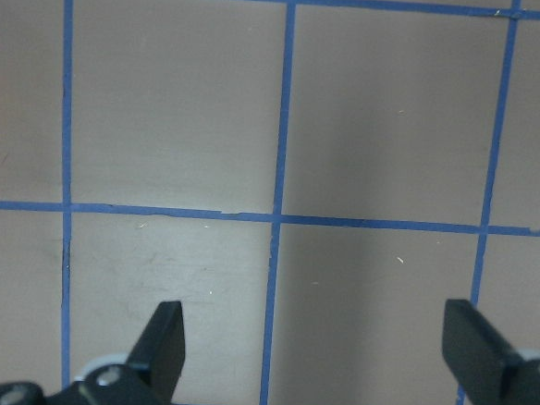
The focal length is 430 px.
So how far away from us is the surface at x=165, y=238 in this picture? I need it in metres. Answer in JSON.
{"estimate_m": 0.500}
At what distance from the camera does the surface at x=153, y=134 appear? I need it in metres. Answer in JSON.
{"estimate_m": 0.485}
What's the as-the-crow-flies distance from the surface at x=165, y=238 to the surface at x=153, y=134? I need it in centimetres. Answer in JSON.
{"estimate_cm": 11.8}
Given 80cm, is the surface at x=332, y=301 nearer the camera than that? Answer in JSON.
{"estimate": true}
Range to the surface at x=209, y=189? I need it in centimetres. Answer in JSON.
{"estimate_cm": 49.2}
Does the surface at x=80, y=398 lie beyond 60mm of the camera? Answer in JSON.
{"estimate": true}
